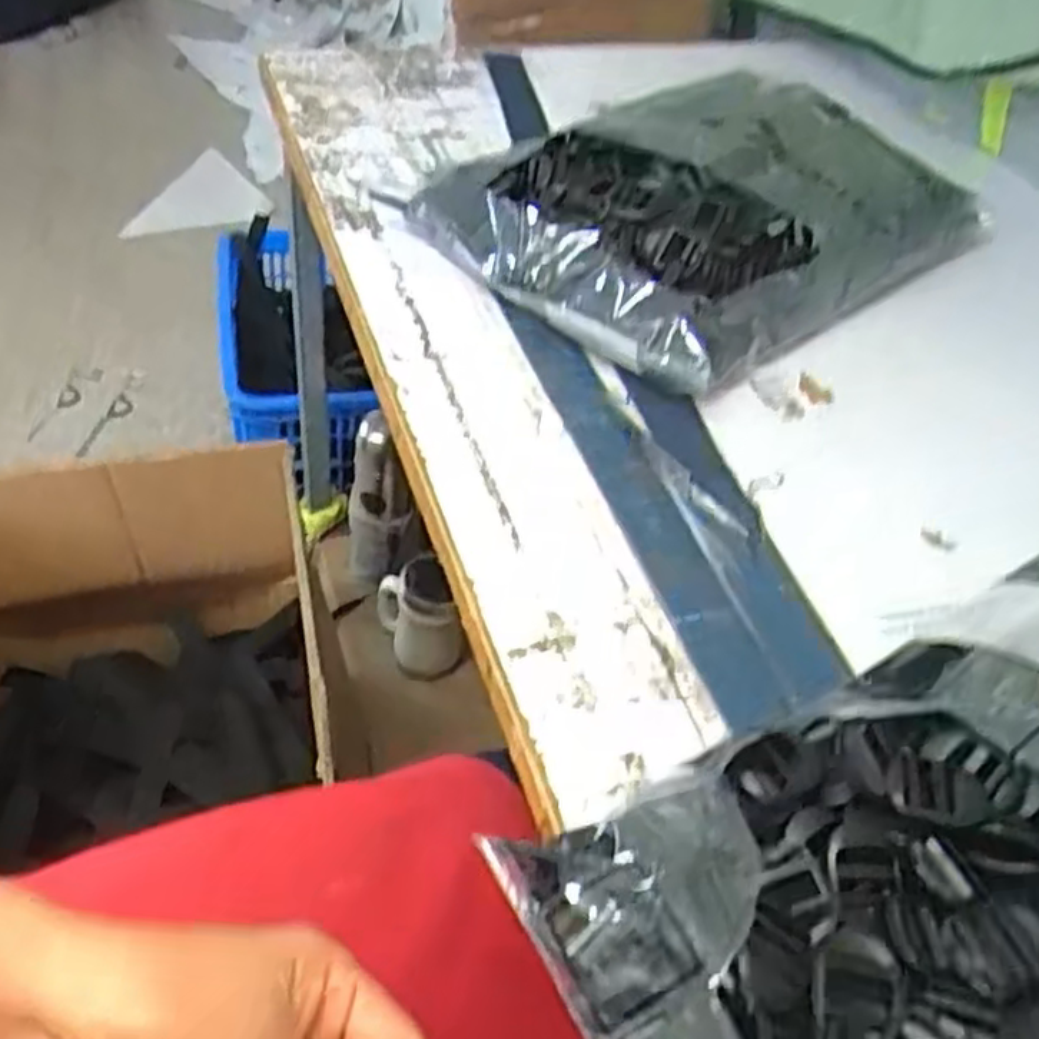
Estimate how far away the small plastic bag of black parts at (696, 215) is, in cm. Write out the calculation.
Opposite edges: (409, 204), (983, 237)
True span ~ 42.2 cm
Span in pixels = sqrt((983 - 409)**2 + (237 - 204)**2) = 575 px
Focal length ~ 970 px
Depth = focal length * true span / span in pixels = 970 * 42.2 / 575 = 71.2 cm
